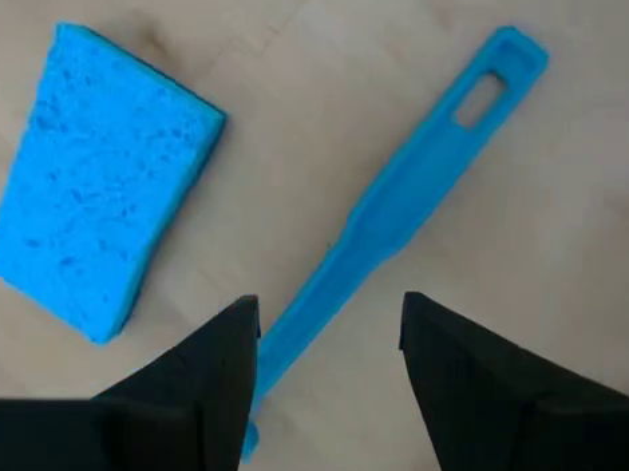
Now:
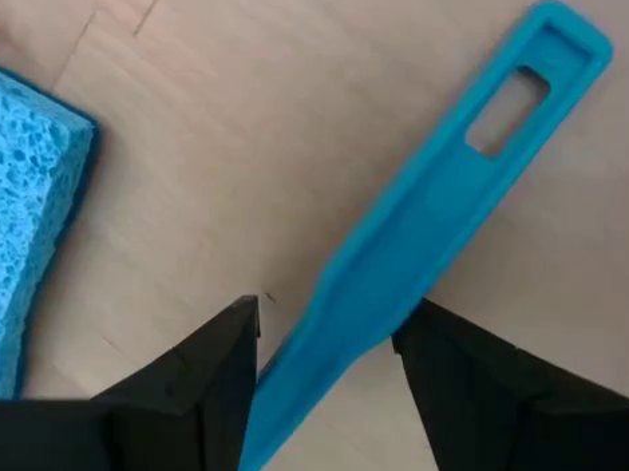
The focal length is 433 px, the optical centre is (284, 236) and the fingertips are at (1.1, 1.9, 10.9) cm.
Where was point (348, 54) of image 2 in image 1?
[386, 67]
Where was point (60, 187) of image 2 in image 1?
[199, 157]
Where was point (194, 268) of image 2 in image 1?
[274, 221]
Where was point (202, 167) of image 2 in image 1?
[291, 149]
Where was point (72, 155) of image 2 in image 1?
[210, 136]
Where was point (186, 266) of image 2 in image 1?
[268, 220]
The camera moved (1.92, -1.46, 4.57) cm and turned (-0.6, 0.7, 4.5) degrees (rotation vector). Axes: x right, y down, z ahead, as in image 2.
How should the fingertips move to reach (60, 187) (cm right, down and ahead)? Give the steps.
Match in image 1: (199, 157)
Lens distortion: small
With the camera's turn undone = (199, 157) rotated by (0.6, -0.7, -4.5) degrees = (187, 159)
Parallax in x = 187 - 60 = 127 px
Pixels from centre = 187 - 284 = -97 px
Depth = (focal length · move right - pixels from centre · move ahead) / parallax = (433 · 1.92 - (-97) · 4.57) / 127 = (831.36 - (-443.29)) / 127 = 1274.65 / 127 = 10.0 cm
Right of the camera = (x - centre x) · depth / focal length = (60 - 284) · 10.0 / 433 = -5.2 cm
Down from the camera = (y - centre y) · depth / focal length = (187 - 236) · 10.0 / 433 = -1.1 cm
Offset = (right, down, depth) - fingertips = (-5.2, -1.1, 10.0) - (1.1, 1.9, 10.9) = (-6.3, -3.0, -0.9) cm
Between the fingers? no
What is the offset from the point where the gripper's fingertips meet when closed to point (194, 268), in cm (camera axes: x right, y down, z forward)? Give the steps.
Match in image 1: (274, 221)
Lens distortion: small
With the camera's turn undone = (274, 221) rotated by (0.6, -0.7, -4.5) degrees = (267, 217)
Parallax in x = 267 - 194 = 73 px
Pixels from centre = 267 - 284 = -17 px
Depth = (focal length · move right - pixels from centre · move ahead) / parallax = (433 · 1.92 - (-17) · 4.57) / 73 = (831.36 - (-77.69)) / 73 = 909.05 / 73 = 12.5 cm
Right of the camera = (x - centre x) · depth / focal length = (194 - 284) · 12.5 / 433 = -2.6 cm
Down from the camera = (y - centre y) · depth / focal length = (268 - 236) · 12.5 / 433 = 0.9 cm
Offset = (right, down, depth) - fingertips = (-2.6, 0.9, 12.5) - (1.1, 1.9, 10.9) = (-3.7, -1.0, 1.6) cm
Between the fingers? no
